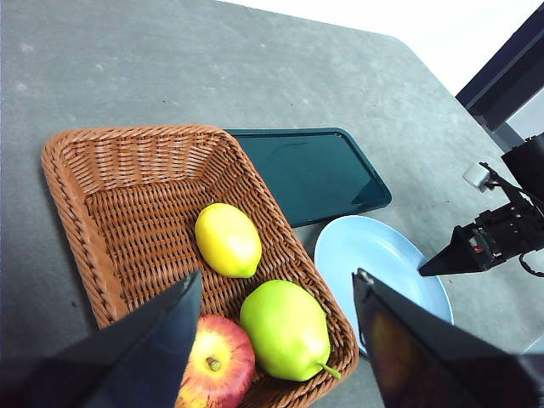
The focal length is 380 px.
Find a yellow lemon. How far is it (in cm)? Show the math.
Location: (228, 240)
Edge pixels: (228, 204), (228, 277)
Apparent size = 277 - 204 = 73 px
Physical size: about 6.9 cm
Depth = focal length * physical size / apparent size = 380 * 6.9 / 73 = 35.9 cm
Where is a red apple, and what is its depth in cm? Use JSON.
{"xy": [214, 365], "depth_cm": 26.6}
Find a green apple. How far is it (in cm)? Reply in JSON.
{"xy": [286, 328], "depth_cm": 30.3}
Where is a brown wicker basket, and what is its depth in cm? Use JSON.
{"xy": [128, 162], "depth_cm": 39.2}
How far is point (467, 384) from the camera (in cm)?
6.9
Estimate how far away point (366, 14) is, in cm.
99.3
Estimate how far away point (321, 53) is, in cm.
83.6
